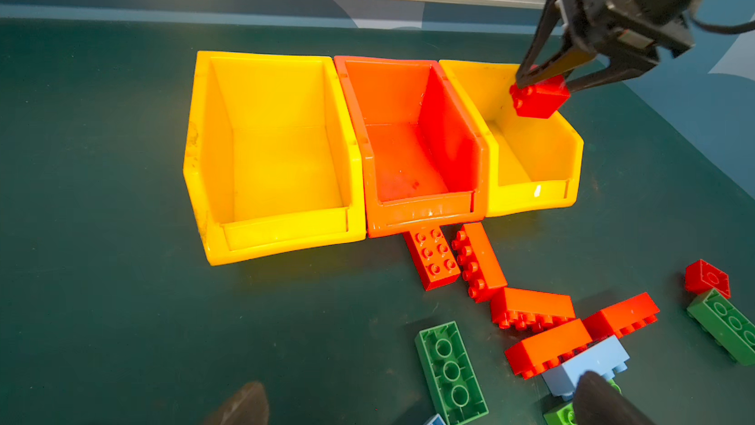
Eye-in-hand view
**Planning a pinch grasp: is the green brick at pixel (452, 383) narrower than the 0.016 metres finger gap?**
no

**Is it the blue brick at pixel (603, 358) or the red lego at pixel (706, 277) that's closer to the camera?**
blue brick

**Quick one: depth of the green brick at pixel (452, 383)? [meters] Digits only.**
0.225

